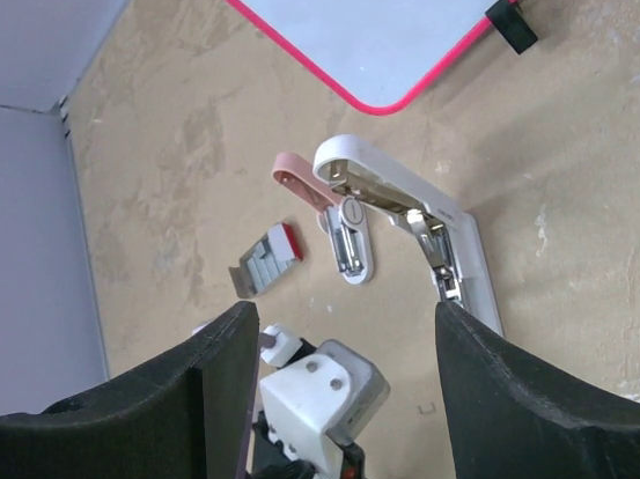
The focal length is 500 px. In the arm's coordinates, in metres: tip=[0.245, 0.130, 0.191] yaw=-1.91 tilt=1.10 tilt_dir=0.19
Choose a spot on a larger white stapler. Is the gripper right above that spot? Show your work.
Larger white stapler: pixel (418, 223)
Spot straight below the gripper: (577, 283)
Error right in the image ≈ -0.074 m
Error up in the image ≈ 0.034 m
Image right, in the arm's axes = (cos(yaw), sin(yaw)) = (cos(-1.91), sin(-1.91)) = (-0.333, -0.943)
Image up, in the arm's axes = (-sin(yaw), cos(yaw)) = (0.943, -0.333)
Move = error right × image right + error up × image up = -0.074 × (-0.333, -0.943) + 0.034 × (0.943, -0.333) = (0.057, 0.058) m
Goal = tip + move = (0.245, 0.130) + (0.057, 0.058) = (0.302, 0.188) m
Distance to move = √(0.057² + 0.058²) = 0.081 m
Lined up (within 0.02 m)? 0.081 ≥ 0.02, so no
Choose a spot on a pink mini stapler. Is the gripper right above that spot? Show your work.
Pink mini stapler: pixel (295, 172)
Spot straight below the gripper: (577, 283)
Error right in the image ≈ -0.160 m
Error up in the image ≈ 0.071 m
Image right, in the arm's axes = (cos(yaw), sin(yaw)) = (cos(-1.91), sin(-1.91)) = (-0.333, -0.943)
Image up, in the arm's axes = (-sin(yaw), cos(yaw)) = (0.943, -0.333)
Move = error right × image right + error up × image up = -0.160 × (-0.333, -0.943) + 0.071 × (0.943, -0.333) = (0.120, 0.127) m
Goal = tip + move = (0.245, 0.130) + (0.120, 0.127) = (0.365, 0.257) m
Distance to move = √(0.120² + 0.127²) = 0.175 m
Lined up (within 0.02 m)? 0.175 ≥ 0.02, so no
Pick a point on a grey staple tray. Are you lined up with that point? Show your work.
Grey staple tray: pixel (264, 266)
Spot straight below the gripper: (577, 283)
Error right in the image ≈ -0.272 m
Error up in the image ≈ 0.004 m
Image right, in the arm's axes = (cos(yaw), sin(yaw)) = (cos(-1.91), sin(-1.91)) = (-0.333, -0.943)
Image up, in the arm's axes = (-sin(yaw), cos(yaw)) = (0.943, -0.333)
Move = error right × image right + error up × image up = -0.272 × (-0.333, -0.943) + 0.004 × (0.943, -0.333) = (0.094, 0.255) m
Goal = tip + move = (0.245, 0.130) + (0.094, 0.255) = (0.339, 0.385) m
Distance to move = √(0.094² + 0.255²) = 0.272 m
Lined up (within 0.02 m)? 0.272 ≥ 0.02, so no
